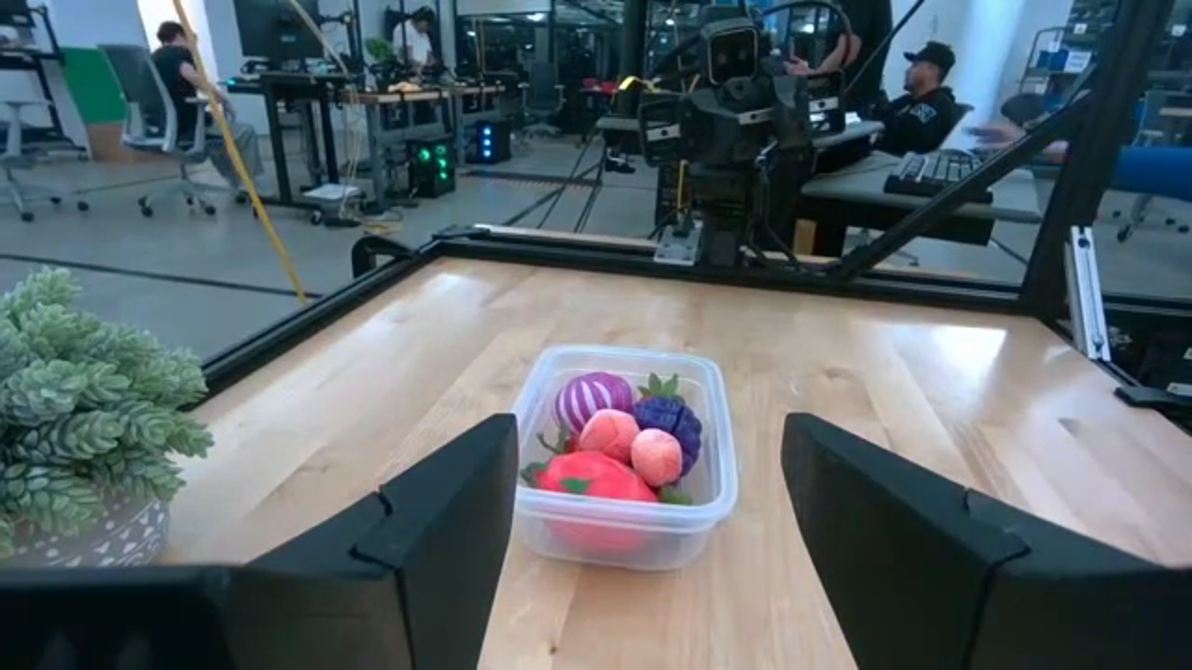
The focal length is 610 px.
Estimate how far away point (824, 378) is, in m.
0.509
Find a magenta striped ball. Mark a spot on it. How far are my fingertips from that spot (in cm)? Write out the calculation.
Where the fingertips would meet: at (657, 445), depth ≈ 11.0 cm
Magenta striped ball: at (598, 391), depth ≈ 37.9 cm
Ahead = object depth − fingertip depth = 37.9 − 11.0 = 26.9 cm
Right of the fingertips ≈ -1.2 cm
Down from the fingertips ≈ 1.3 cm
Total distance = √(ahead² + right² + down²) = √(26.9² + (-1.2)² + 1.3²) = 27.0 cm
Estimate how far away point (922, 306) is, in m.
0.682
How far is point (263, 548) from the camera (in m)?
0.306
